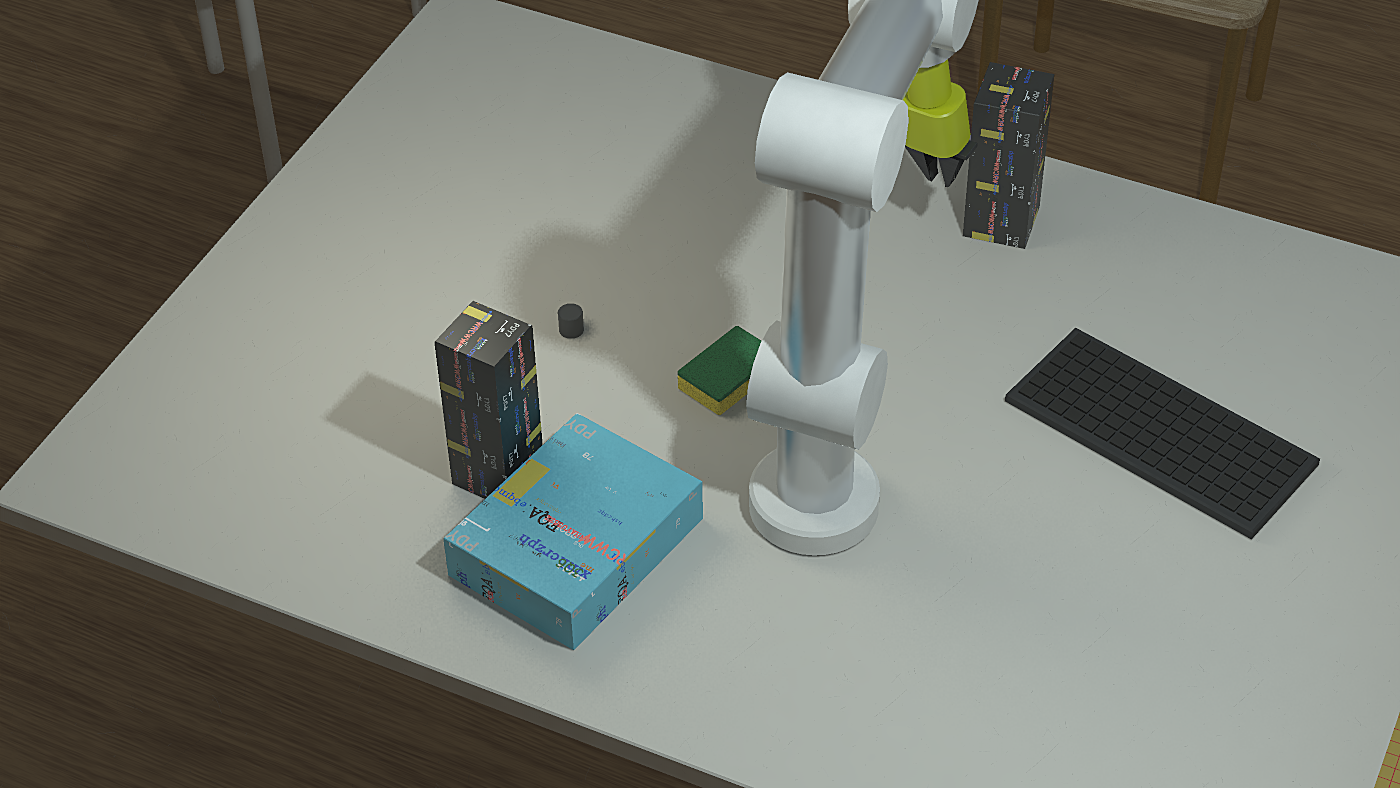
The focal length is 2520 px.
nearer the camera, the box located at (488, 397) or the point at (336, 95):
the box located at (488, 397)
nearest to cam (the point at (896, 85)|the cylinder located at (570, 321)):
the point at (896, 85)
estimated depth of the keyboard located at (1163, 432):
2.61 m
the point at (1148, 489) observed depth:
2.57 m
